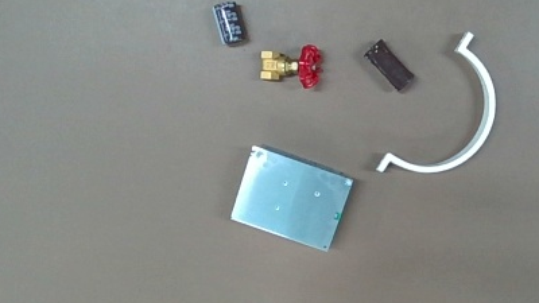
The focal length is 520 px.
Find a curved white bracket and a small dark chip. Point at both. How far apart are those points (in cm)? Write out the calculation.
Curved white bracket: pixel (488, 115), depth ~ 63.0 cm
Small dark chip: pixel (380, 55), depth ~ 62.7 cm
Difference across the image ~ 14.9 cm
Depth difference = 63.0 - 62.7 = 0.3 cm
Straight-line distance = sqrt(difference across the image**2 + depth difference**2) = sqrt(14.9**2 + 0.3**2) = 14.9 cm
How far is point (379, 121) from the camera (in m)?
0.663
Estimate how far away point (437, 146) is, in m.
0.664
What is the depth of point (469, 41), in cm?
64.1
